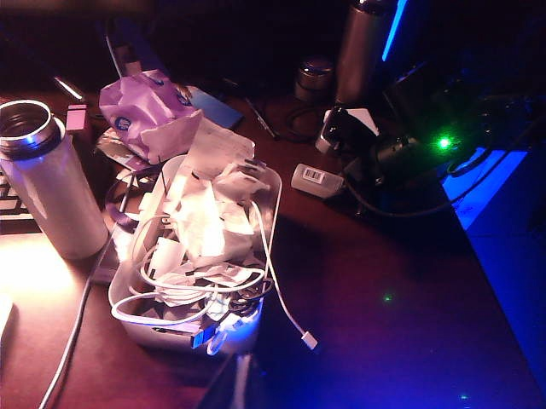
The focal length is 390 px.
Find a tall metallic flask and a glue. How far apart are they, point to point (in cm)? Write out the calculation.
Tall metallic flask: at (363, 52), depth ≈ 64.5 cm
Glue: at (314, 177), depth ≈ 57.3 cm
Difference across the image ≈ 23.0 cm
Depth difference = 64.5 − 57.3 = 7.2 cm
Distance = √(difference across the image² + depth difference²) = √(23.0² + 7.2²) = 24.1 cm
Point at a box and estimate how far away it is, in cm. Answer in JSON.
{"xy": [275, 192], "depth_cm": 49.9}
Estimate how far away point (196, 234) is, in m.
0.439
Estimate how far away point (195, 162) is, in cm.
48.3
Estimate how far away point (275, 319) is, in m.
0.464
